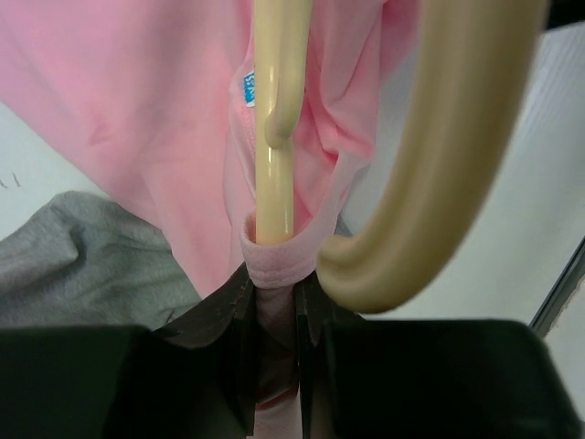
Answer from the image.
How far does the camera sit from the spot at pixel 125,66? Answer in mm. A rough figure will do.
approx. 289 mm

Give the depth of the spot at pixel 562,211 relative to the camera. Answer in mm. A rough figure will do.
approx. 268 mm

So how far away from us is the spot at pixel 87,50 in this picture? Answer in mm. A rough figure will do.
approx. 291 mm

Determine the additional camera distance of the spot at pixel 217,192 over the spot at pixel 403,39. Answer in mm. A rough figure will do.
approx. 60 mm

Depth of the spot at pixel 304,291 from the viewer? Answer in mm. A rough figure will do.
approx. 103 mm

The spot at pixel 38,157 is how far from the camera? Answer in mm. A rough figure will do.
approx. 321 mm

